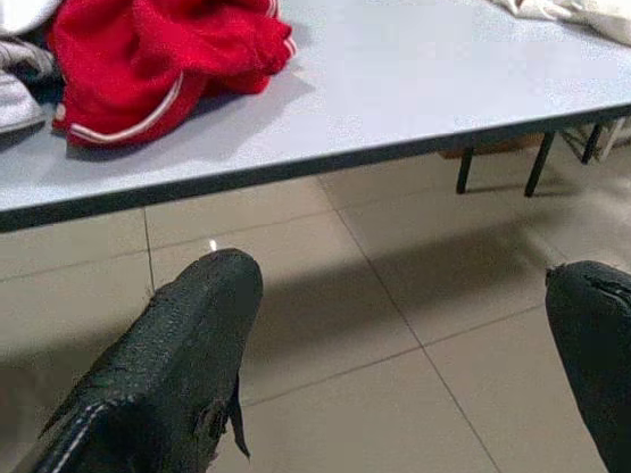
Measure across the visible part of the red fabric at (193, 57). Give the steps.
Real size ≈ 18.8 cm
Edges: (57, 57), (289, 57)
Size in the image = 289 - 57 = 232 px
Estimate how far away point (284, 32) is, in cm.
39.8
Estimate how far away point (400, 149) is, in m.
0.34
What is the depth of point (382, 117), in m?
0.36
